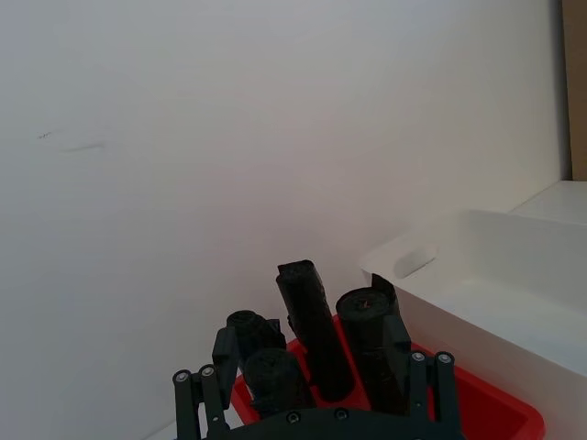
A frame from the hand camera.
| more remote of pixel [88, 415] and pixel [333, 16] | pixel [333, 16] |
| pixel [524, 114] camera depth | 700 mm |
| farther from camera (pixel [216, 270] vs pixel [419, 187]) | pixel [419, 187] |
| estimated depth of pixel [297, 108] | 483 mm |
